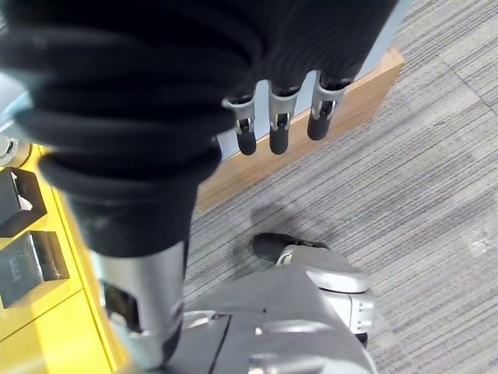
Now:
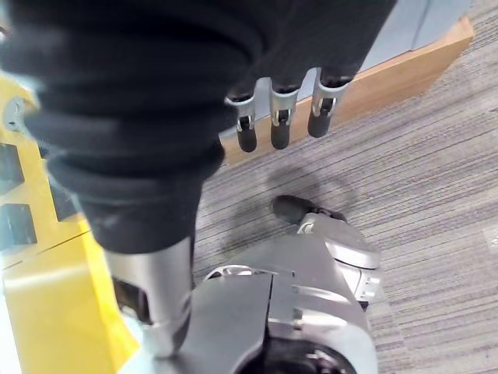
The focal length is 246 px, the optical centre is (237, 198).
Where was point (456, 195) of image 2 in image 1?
[425, 206]
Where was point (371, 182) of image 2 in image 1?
[344, 207]
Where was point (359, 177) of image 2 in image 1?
[331, 203]
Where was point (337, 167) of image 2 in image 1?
[308, 197]
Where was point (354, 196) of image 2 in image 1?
[331, 223]
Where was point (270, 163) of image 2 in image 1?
[242, 203]
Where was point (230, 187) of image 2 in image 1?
[205, 234]
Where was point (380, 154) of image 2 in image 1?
[345, 179]
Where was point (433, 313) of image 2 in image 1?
[439, 332]
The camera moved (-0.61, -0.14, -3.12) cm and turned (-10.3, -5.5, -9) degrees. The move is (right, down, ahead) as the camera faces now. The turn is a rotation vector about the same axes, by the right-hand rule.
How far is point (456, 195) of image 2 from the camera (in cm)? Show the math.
Match in image 1: (425, 206)
Lens distortion: small
Without the rotation = (425, 206) rotated by (10.3, 5.5, 9) degrees = (465, 194)
Parallax in x = 465 − 456 = 9 px, too small to triangulate
Estimated depth ≈ 61.1 cm
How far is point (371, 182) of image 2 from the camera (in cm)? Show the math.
Match in image 1: (344, 207)
Lens distortion: small
Without the rotation = (344, 207) rotated by (10.3, 5.5, 9) degrees = (374, 182)
Parallax in x = 374 − 371 = 3 px, too small to triangulate
Estimated depth ≈ 65.7 cm
